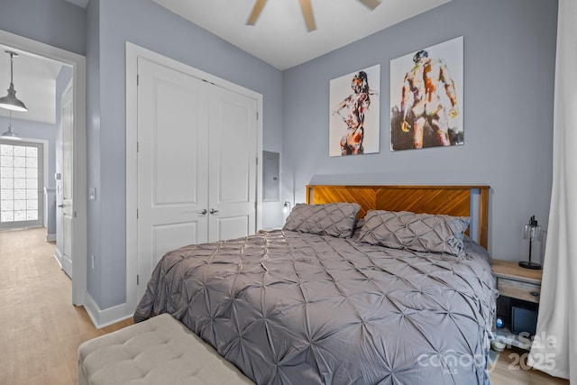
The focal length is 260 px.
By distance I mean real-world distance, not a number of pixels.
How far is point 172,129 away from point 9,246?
472cm

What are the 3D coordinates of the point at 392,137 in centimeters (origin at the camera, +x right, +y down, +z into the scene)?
(114, -60, 285)

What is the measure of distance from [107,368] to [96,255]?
1.63 m

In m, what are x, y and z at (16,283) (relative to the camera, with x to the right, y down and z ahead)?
(-3.23, 1.08, 3.10)

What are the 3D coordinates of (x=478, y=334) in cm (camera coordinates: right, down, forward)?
(76, 57, 105)

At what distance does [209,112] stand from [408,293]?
8.99 feet

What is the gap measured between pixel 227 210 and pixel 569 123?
3.07 m

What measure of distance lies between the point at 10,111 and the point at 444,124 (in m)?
8.29

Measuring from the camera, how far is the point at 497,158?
2242 millimetres

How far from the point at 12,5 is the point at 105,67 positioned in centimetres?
83

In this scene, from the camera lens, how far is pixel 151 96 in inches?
100

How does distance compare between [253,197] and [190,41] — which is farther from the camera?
[253,197]

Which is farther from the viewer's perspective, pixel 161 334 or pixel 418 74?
pixel 418 74

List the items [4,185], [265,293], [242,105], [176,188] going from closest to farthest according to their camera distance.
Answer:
[265,293] → [176,188] → [242,105] → [4,185]

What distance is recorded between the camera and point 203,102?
2963mm

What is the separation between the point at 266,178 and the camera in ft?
12.4

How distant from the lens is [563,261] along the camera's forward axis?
164cm

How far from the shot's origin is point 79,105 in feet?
8.34

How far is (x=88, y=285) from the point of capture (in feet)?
8.38

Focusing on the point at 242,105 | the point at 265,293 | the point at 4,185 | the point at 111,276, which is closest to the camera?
the point at 265,293

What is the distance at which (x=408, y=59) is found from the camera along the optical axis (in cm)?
273

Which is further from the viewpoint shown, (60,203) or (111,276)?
(60,203)

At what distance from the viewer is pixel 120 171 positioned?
7.70ft
